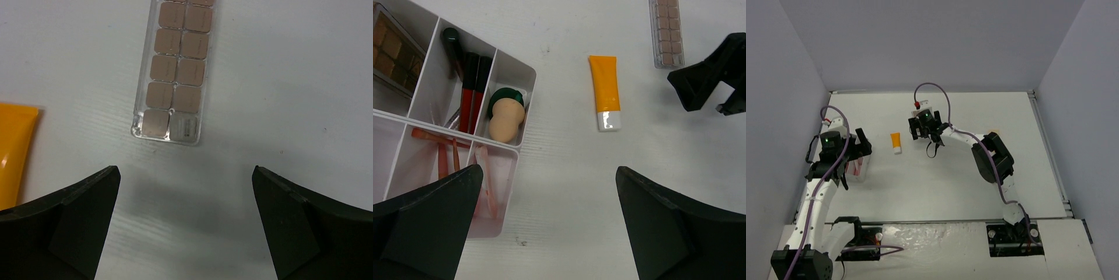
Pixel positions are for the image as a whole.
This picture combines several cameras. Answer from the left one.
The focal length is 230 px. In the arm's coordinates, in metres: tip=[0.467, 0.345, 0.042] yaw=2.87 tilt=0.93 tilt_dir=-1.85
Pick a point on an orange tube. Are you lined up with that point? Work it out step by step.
Orange tube: pixel (12, 155)
Where the gripper would land, going straight down: (185, 168)
Offset right in the image: about -0.128 m
Offset up in the image: about 0.011 m
Image right, in the arm's axes = (cos(yaw), sin(yaw)) = (cos(2.87), sin(2.87)) = (-0.963, 0.268)
Image up, in the arm's axes = (-sin(yaw), cos(yaw)) = (-0.268, -0.963)
Move = offset right * image right + offset up * image up = -0.128 * (-0.963, 0.268) + 0.011 * (-0.268, -0.963) = (0.120, -0.045) m
Goal = tip + move = (0.467, 0.345) + (0.120, -0.045) = (0.587, 0.300) m
Length of the move = sqrt(0.120^2 + (-0.045)^2) = 0.128 m
Lined up (within 0.02 m)? 0.128 >= 0.02, so no
